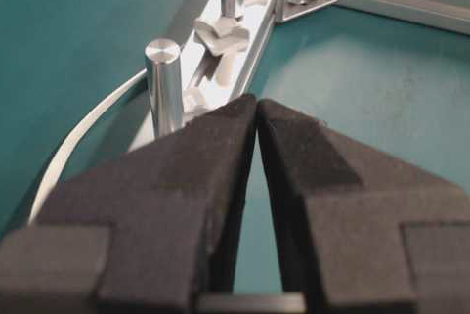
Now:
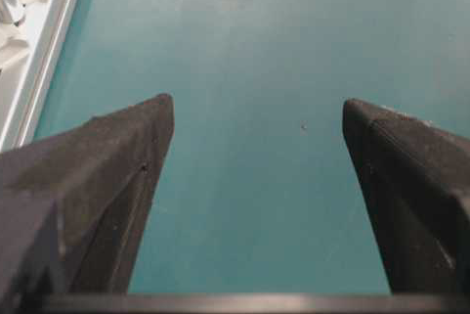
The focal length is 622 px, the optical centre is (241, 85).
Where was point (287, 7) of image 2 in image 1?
[461, 175]
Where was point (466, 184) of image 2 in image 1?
on the gripper
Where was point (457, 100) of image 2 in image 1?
out of view
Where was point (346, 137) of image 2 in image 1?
on the gripper
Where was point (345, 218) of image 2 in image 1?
out of view
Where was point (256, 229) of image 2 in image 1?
out of view
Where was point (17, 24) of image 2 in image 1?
hidden
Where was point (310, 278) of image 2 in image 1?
out of view
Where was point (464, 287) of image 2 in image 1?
on the gripper
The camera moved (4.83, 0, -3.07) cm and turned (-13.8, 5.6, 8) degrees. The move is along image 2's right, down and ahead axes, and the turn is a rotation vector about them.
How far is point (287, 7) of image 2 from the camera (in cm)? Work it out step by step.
Same point in image 1: (461, 175)
Lens distortion: small
With the camera's turn undone = (461, 175) rotated by (13.8, -5.6, -8) degrees = (394, -2)
Parallax in x = 394 - 287 = 107 px
Pixels from centre = 394 - 241 = 153 px
Depth = (focal length * move right - pixels from centre * move ahead) / parallax = (622 * 4.83 - 153 * (-3.07)) / 107 = (3004.26 - (-469.71)) / 107 = 3473.97 / 107 = 32.5 cm
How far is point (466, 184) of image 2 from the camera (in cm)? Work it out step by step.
Same point in image 1: it moves with the camera, so can't triangulate
Estimated depth: about 9.6 cm
